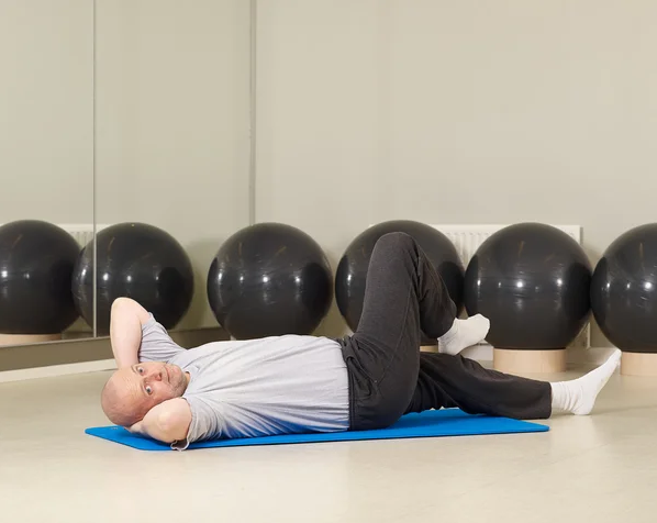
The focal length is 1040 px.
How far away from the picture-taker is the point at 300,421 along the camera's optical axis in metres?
3.42

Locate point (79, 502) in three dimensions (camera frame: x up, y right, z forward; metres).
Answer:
(-0.60, -0.62, 2.61)

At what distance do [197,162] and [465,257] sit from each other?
1.89 m

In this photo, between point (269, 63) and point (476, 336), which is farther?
point (269, 63)

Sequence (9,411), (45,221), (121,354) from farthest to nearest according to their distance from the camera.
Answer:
(45,221) → (9,411) → (121,354)

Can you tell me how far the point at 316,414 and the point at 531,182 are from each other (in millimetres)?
3502

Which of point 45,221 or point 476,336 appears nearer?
point 476,336

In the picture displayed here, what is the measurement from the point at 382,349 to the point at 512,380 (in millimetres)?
636

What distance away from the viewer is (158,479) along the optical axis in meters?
2.87

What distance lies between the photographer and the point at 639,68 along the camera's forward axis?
20.3 ft

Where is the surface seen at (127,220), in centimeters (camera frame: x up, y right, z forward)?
(24, -118, 611)

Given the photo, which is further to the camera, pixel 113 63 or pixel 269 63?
pixel 269 63

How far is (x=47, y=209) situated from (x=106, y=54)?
1.11m

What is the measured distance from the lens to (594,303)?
18.1ft

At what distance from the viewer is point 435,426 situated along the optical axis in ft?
12.1

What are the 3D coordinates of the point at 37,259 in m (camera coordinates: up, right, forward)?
(0.01, -1.44, 5.18)

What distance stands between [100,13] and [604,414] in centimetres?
358

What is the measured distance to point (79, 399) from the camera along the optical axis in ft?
15.3

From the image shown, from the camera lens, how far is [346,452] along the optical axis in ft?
10.7

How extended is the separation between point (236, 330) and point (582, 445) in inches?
117

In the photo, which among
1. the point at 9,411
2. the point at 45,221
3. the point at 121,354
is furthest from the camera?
the point at 45,221

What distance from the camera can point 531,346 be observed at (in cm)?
564

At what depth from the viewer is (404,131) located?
6977 millimetres
